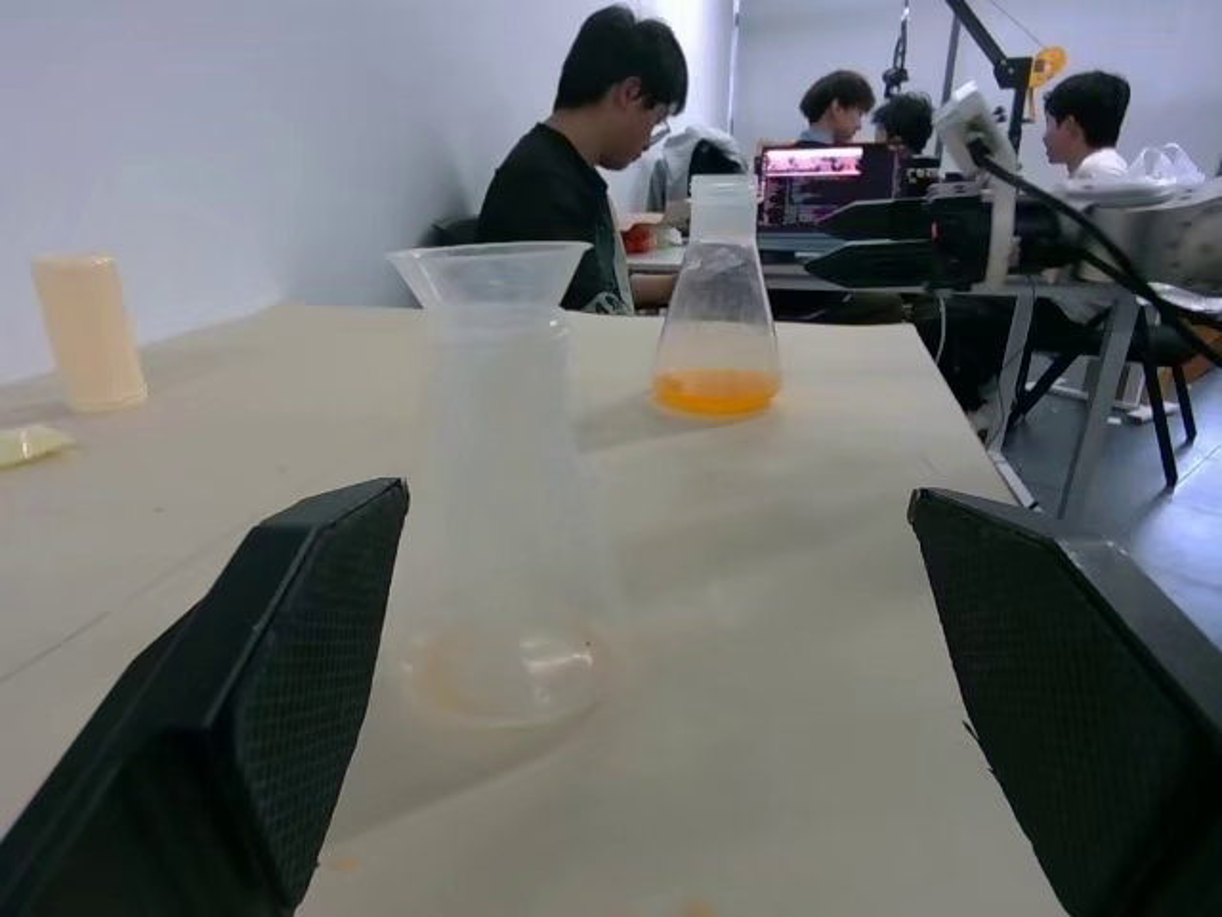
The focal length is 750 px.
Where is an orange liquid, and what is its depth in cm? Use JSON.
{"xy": [718, 392], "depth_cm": 48.7}
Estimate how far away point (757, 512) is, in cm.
37.3
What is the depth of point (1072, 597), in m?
0.068
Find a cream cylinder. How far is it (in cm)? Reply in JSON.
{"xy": [79, 287], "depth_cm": 48.9}
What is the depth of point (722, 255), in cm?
43.2
